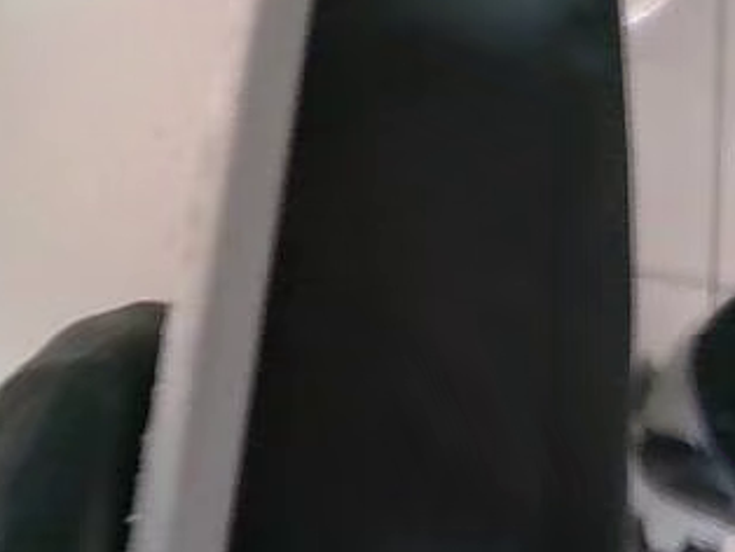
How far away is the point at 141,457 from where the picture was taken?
74mm

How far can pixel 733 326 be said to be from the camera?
9.4cm

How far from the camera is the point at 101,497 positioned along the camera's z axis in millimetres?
71

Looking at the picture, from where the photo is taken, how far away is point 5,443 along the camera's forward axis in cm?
6.6

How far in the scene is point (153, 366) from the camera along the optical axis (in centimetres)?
7.5
